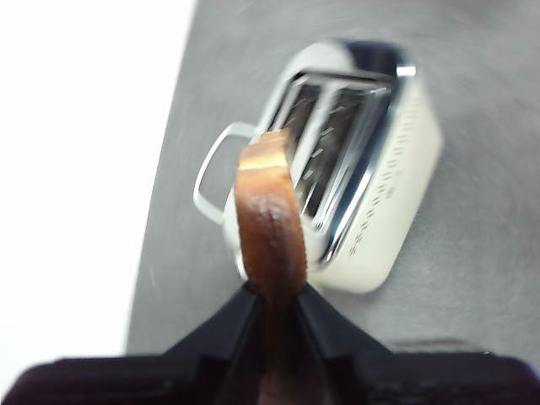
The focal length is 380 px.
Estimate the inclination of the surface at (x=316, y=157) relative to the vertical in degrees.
approximately 83°
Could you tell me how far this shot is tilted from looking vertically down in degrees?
approximately 38°
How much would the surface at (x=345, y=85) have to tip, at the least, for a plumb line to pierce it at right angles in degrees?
approximately 18°
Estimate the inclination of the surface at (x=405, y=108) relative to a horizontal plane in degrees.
approximately 89°
